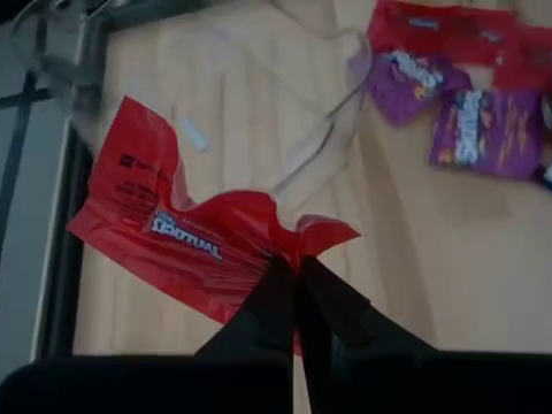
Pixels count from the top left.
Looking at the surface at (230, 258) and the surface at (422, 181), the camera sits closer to the surface at (230, 258).
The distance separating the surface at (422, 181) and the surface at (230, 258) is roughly 20.6 cm.
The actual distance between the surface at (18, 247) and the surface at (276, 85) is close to 140.6 cm.
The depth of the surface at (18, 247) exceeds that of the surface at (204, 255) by 120.4 cm.
